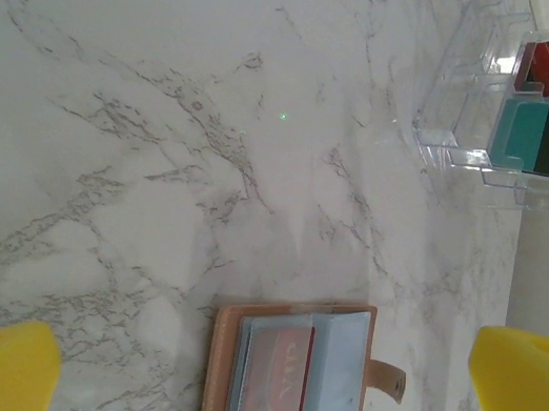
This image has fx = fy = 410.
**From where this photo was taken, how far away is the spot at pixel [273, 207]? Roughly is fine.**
22 cm.

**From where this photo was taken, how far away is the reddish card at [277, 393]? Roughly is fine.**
21 cm.

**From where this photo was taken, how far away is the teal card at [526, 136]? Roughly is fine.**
34 cm.

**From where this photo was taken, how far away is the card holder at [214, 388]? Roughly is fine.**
19 cm.

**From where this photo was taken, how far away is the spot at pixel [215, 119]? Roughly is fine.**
19 cm.

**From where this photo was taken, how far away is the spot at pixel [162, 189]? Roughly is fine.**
17 cm.

